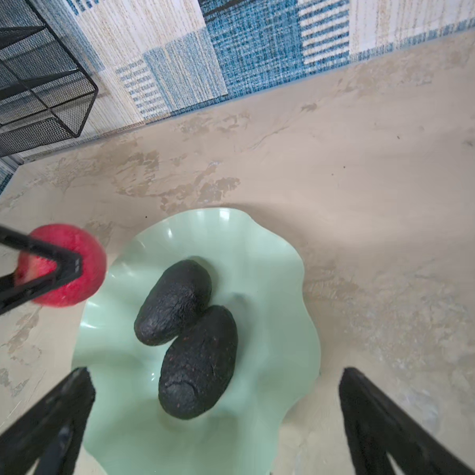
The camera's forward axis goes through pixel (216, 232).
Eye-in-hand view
Prompt: Taking the point where the gripper's fingers meet when closed as the origin, give the x, y, z location of the red apple in inches along the camera axes, x right, y down, z forward.
Response: (-4.1, -1.9, 3.7)

Prompt: Describe the avocado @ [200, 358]'s position with the gripper's fingertips as the reference point: three values x, y, z in inches, camera axes x right, y down, z forward.
Response: (-0.4, 1.7, 4.7)

